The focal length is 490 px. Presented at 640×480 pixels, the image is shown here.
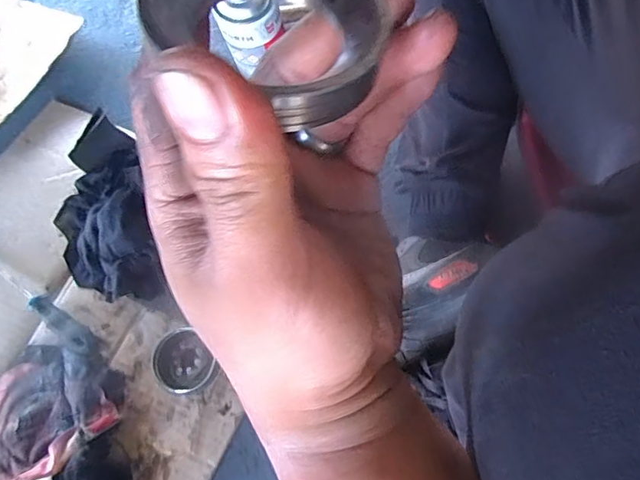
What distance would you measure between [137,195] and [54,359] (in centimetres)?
21.1

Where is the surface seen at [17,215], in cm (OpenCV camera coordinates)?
(-37.4, -3.2, 64.7)

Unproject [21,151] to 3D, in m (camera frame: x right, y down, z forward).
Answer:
(-0.387, -0.116, 0.675)

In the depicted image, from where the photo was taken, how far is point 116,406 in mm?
567

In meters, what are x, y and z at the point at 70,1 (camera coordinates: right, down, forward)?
(-0.368, -0.356, 0.758)

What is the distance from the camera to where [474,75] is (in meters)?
0.527

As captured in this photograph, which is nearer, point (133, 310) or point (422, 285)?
point (422, 285)

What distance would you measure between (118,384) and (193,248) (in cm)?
50.1

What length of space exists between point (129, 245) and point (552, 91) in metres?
0.507

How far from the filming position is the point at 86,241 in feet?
2.048

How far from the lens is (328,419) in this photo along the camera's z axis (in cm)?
15.4

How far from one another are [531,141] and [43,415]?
626 mm

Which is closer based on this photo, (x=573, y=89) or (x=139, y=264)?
(x=573, y=89)

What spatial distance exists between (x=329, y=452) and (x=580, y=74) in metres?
0.408

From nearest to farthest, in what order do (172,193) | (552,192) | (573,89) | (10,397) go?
(172,193) < (573,89) < (552,192) < (10,397)

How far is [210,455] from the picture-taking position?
0.555 meters

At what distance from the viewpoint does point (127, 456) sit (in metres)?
0.565

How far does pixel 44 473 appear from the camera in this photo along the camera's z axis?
0.544 metres

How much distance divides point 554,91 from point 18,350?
0.662m

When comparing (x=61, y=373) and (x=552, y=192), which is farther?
(x=61, y=373)

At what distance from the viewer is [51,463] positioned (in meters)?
0.539

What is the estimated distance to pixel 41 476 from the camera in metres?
0.539

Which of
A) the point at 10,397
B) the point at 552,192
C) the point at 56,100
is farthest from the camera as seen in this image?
the point at 56,100
